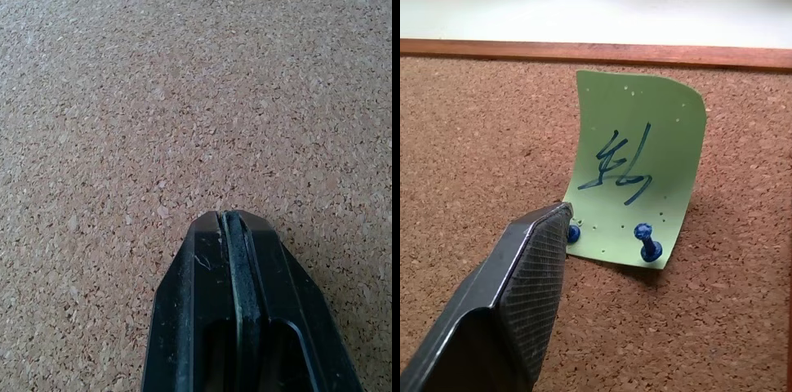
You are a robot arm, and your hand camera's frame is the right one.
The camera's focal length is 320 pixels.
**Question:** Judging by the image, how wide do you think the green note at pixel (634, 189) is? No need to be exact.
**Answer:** 0.05 meters.

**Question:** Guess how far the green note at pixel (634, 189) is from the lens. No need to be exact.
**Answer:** 0.13 meters.

